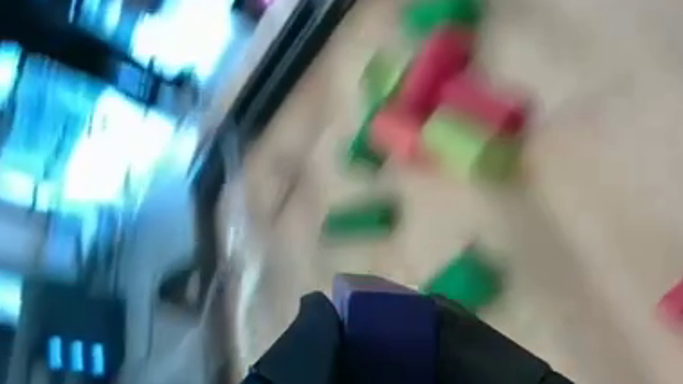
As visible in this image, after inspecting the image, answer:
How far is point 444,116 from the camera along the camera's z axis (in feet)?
1.30

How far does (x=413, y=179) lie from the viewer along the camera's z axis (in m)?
0.44

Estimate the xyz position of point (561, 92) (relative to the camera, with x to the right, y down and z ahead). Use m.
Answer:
(0.130, -0.058, 0.354)

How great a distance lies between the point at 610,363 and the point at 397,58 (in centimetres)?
27.1

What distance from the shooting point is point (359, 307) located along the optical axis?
0.09 m

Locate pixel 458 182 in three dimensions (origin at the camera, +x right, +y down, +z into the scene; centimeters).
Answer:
(7.9, -0.6, 40.0)

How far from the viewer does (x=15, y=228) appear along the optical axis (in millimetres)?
3360

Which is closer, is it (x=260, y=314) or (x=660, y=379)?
(x=660, y=379)

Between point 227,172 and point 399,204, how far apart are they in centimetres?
34.3

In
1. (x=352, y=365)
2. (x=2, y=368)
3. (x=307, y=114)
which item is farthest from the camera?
(x=2, y=368)

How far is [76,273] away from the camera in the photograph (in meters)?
3.42

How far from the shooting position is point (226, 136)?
0.74m

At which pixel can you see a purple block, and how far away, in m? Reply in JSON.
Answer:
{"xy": [384, 329], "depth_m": 0.088}

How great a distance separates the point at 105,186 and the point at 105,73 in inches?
35.16

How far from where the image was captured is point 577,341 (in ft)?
0.96

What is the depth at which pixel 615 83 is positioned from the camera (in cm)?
32.7

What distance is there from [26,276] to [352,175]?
3.36 metres

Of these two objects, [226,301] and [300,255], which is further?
[226,301]
